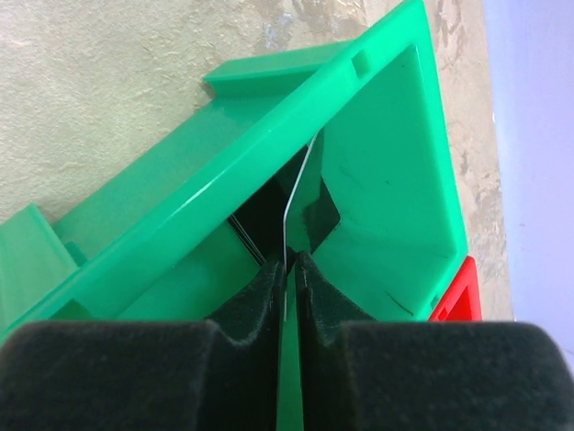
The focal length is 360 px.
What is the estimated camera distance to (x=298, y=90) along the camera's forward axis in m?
0.09

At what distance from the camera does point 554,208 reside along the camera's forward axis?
400 millimetres

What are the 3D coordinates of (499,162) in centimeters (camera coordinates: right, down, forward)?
(24.1, -6.1, 40.3)

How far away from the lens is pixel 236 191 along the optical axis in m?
0.08

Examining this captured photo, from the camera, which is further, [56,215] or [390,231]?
[390,231]

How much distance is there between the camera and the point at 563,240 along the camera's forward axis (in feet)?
1.38

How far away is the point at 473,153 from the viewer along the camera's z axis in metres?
0.34

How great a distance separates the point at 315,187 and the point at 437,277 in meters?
0.08

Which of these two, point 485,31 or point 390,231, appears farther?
point 485,31

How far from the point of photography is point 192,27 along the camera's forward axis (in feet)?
0.47

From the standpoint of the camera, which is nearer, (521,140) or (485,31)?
(485,31)

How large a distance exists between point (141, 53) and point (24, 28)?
1.38 inches

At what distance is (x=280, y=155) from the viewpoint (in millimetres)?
84

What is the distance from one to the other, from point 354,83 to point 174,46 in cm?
8.2

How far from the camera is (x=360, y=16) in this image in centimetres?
20.4

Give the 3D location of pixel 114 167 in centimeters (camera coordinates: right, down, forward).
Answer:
(-6.4, -1.8, 13.5)

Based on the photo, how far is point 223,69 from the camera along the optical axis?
14.2 cm

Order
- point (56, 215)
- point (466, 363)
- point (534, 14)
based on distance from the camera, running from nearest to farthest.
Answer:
point (466, 363) < point (56, 215) < point (534, 14)

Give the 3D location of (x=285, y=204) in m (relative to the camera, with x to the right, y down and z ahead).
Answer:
(-0.001, -0.005, 0.181)

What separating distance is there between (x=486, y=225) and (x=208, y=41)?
1.194 feet

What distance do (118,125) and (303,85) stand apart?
7.9 cm

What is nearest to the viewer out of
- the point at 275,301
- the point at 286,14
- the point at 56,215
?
the point at 275,301

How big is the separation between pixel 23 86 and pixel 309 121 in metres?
0.09
